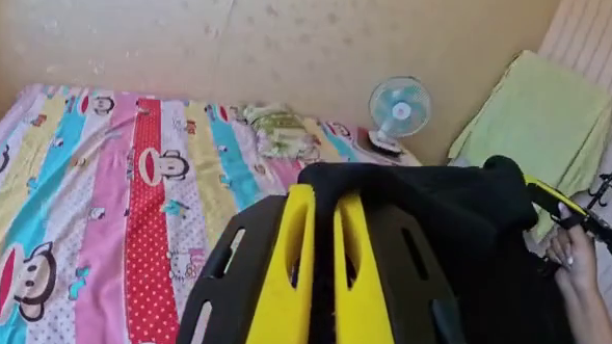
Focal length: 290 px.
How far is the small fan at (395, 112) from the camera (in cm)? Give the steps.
Actual size ≈ 31.4 cm
Opposite edges: (372, 93), (417, 131)
Size in the image = sqrt((417 - 372)^2 + (131 - 93)^2) = 59 px
Depth = focal length * actual size / size in the image = 290 * 31.4 / 59 = 154.3 cm
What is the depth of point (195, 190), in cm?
81.0
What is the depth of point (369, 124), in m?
1.788
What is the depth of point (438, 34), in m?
1.558
